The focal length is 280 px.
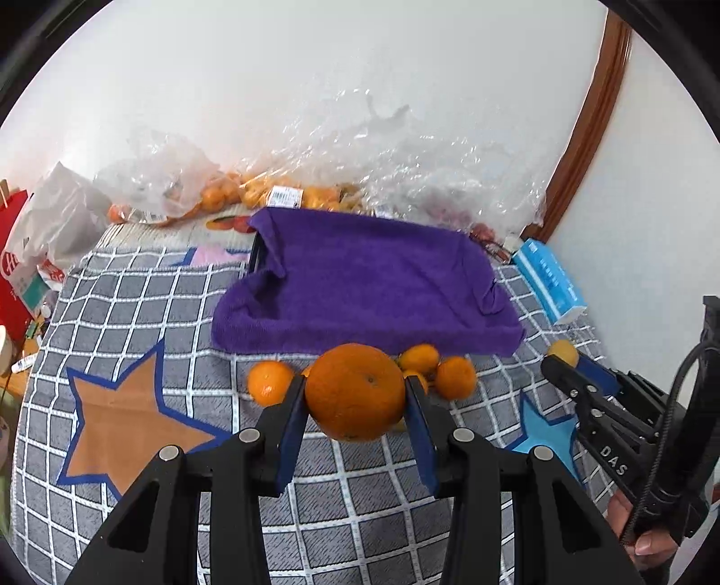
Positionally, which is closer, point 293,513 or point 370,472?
point 293,513

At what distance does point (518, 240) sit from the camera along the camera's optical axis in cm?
59.4

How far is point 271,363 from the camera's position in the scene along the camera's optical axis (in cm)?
21.6

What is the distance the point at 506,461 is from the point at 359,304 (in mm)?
260

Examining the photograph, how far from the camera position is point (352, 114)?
0.33 m

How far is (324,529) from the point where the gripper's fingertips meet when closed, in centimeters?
12.8

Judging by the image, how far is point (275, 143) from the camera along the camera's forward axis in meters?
0.35

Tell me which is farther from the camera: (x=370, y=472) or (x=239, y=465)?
(x=370, y=472)

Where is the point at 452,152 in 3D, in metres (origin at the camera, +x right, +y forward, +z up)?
(0.139, 0.334, 0.230)

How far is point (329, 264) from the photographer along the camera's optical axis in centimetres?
34.7

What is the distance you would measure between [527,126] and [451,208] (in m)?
0.33

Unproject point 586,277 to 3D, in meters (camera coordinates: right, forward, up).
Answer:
(0.567, 0.500, 0.086)

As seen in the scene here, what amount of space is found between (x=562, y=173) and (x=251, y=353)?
0.78 metres

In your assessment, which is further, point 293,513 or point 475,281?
point 475,281

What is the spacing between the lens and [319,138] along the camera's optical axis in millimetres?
365

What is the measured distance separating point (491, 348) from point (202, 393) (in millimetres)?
314

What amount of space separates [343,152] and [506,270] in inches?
13.56

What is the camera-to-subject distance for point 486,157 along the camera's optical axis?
0.998 feet

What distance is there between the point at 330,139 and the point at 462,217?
25.4 centimetres

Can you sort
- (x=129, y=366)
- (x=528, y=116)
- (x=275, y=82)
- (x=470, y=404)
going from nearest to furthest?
(x=129, y=366) → (x=470, y=404) → (x=275, y=82) → (x=528, y=116)

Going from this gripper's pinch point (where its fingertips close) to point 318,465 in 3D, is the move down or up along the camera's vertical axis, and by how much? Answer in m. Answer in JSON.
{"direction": "down", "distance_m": 0.085}

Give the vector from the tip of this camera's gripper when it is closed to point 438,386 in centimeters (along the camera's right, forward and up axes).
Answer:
(8.1, 12.2, -3.7)

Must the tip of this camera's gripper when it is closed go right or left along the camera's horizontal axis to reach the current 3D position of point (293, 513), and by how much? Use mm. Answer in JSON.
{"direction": "left", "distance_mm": 45}

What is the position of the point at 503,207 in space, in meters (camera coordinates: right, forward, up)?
(0.310, 0.492, 0.220)

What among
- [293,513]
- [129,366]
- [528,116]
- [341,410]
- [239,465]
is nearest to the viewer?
[239,465]

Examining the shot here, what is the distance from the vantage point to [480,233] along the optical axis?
1.550 feet

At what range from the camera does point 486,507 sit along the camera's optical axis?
45 mm
